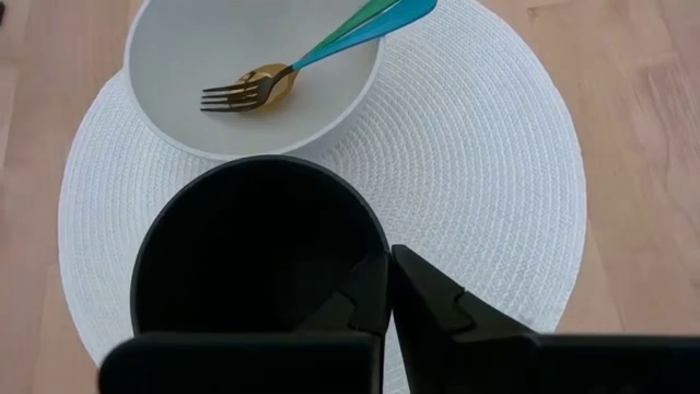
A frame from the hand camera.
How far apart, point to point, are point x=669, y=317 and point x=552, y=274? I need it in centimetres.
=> 6.6 centimetres.
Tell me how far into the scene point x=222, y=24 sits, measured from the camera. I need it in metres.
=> 0.233 metres.
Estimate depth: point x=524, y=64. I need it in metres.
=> 0.246 metres.
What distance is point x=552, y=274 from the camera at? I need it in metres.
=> 0.210 metres.
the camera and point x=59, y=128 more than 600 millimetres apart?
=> No.
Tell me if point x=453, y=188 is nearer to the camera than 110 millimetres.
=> No.
